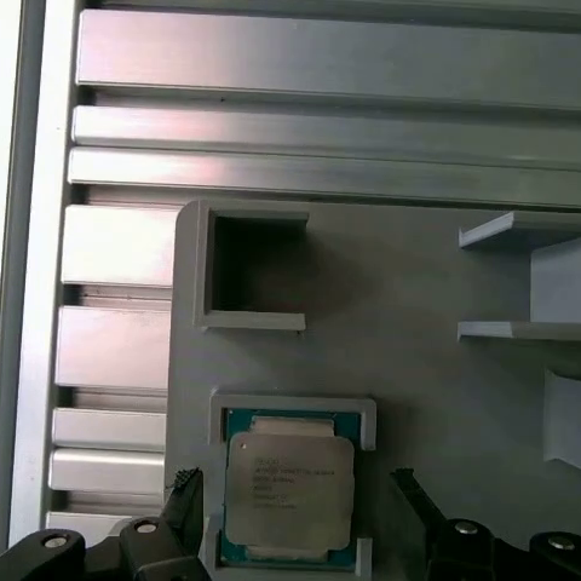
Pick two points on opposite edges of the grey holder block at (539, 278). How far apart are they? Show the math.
Physical size ≈ 3.7 cm
Endpoints: (539, 339), (540, 216)
Apparent size = √((540 - 539)² + (339 - 216)²) = 123 px
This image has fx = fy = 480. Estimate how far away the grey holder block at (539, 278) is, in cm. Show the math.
Distance = focal length × physical size / apparent size = 480 × 3.7 / 123 = 14.4 cm
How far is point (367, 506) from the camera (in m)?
0.174
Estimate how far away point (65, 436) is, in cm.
18.5
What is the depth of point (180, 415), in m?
0.177
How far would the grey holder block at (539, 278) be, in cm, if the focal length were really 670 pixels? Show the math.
Distance = focal length × physical size / apparent size = 670 × 3.7 / 123 = 20.2 cm
